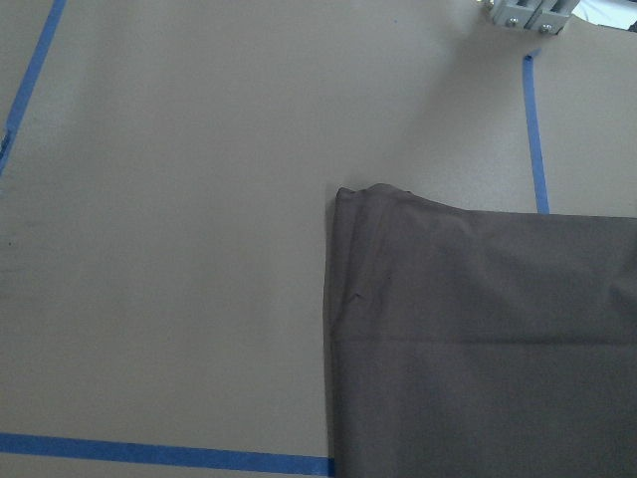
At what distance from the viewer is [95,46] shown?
1.182ft

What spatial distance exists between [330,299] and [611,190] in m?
0.252

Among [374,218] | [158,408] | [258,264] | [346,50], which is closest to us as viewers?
[158,408]

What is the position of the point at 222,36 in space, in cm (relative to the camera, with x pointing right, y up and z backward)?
(-7.9, 16.9, -38.0)

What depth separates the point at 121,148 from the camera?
332 mm

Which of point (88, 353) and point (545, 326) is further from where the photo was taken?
point (545, 326)

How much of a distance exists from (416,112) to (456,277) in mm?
142

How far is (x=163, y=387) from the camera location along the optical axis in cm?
27.8

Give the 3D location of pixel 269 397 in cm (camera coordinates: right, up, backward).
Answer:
(-3.0, -9.6, -28.4)

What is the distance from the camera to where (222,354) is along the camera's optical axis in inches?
11.41

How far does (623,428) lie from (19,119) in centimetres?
46.6

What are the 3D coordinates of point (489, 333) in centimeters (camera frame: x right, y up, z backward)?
(11.6, -6.3, -31.7)

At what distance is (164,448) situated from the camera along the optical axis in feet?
0.874

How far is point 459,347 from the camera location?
1.017 feet

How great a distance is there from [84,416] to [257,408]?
0.099 meters

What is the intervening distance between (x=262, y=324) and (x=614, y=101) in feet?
1.207

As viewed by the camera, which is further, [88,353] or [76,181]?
[76,181]

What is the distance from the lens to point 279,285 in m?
0.311

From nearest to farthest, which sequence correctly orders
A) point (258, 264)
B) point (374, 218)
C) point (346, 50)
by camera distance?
point (258, 264)
point (374, 218)
point (346, 50)

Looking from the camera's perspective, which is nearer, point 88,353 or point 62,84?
point 88,353

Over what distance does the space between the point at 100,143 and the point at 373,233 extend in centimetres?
20.6

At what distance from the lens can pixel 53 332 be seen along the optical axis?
0.924 ft

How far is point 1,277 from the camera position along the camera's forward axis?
289mm
